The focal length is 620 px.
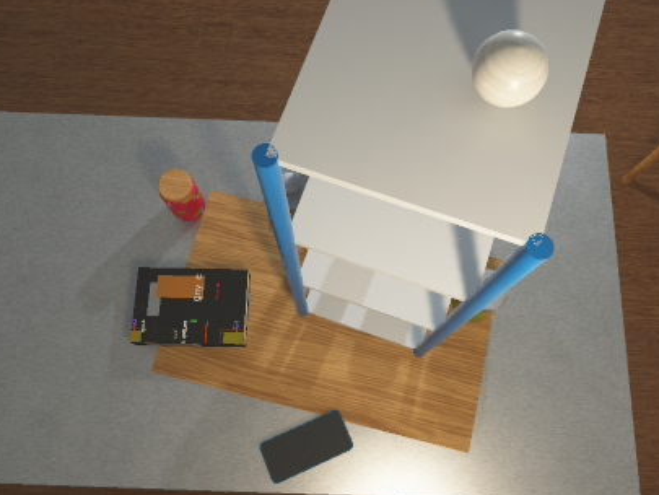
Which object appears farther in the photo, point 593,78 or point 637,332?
point 593,78

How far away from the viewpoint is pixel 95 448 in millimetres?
1059

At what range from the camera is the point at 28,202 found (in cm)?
118.3

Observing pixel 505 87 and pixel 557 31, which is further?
pixel 557 31

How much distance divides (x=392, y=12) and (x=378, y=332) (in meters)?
0.68

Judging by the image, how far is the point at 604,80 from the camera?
217.0cm

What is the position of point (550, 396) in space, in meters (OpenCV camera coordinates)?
(0.387, 0.260, 1.080)

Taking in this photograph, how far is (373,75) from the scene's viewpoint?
0.50 meters

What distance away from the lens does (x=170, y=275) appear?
1105mm

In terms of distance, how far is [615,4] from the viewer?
2.26 metres

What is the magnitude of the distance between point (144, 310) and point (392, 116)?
73.7cm

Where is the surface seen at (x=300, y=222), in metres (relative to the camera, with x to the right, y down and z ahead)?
(-0.033, -0.028, 0.696)

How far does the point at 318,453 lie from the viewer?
1046 mm

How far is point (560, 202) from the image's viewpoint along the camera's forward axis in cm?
118.0

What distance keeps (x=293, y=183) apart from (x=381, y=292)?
13.66 inches

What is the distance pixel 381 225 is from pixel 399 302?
227 mm
